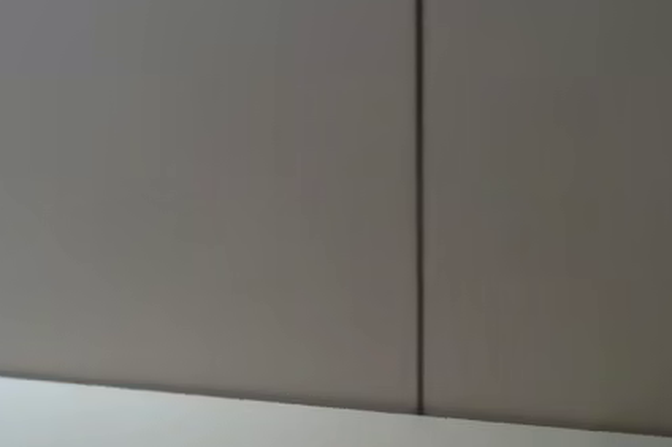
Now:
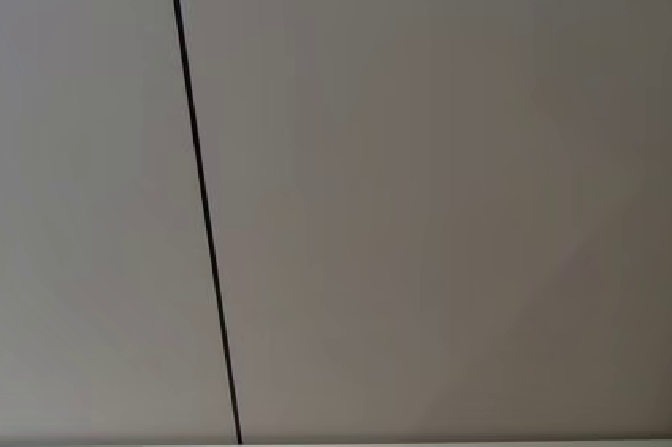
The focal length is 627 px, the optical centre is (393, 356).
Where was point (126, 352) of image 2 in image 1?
[319, 312]
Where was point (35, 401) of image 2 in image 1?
[228, 354]
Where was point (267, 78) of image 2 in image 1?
[505, 28]
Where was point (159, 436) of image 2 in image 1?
[341, 399]
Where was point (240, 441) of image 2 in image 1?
[420, 410]
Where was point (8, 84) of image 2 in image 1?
[241, 36]
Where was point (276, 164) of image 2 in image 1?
[501, 123]
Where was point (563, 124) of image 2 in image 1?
out of view
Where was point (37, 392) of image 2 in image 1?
[231, 345]
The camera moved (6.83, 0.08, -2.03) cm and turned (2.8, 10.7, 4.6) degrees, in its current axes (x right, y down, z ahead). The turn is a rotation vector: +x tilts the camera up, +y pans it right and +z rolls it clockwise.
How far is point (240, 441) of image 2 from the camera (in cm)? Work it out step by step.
In image 1: (420, 410)
Lens distortion: small
With the camera's turn undone = (420, 410) rotated by (-2.8, -10.7, -4.6) degrees = (308, 444)
Disparity in x = 308 − 240 = 68 px
Pixels from centre = 308 − 393 = -85 px
Depth = (focal length × move right − pixels from centre × move ahead) / disparity = (627 × 6.83 − (-85) × (-2.03)) / 68 = (4282.41 − 172.55) / 68 = 4109.86 / 68 = 60.4 cm
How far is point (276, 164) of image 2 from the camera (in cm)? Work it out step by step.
In image 1: (501, 123)
Lens distortion: small
With the camera's turn undone = (501, 123) rotated by (-2.8, -10.7, -4.6) degrees = (365, 157)
Disparity in x = 365 − 276 = 89 px
Pixels from centre = 365 − 393 = -28 px
Depth = (focal length × move right − pixels from centre × move ahead) / disparity = (627 × 6.83 − (-28) × (-2.03)) / 89 = (4282.41 − 56.84) / 89 = 4225.57 / 89 = 47.5 cm
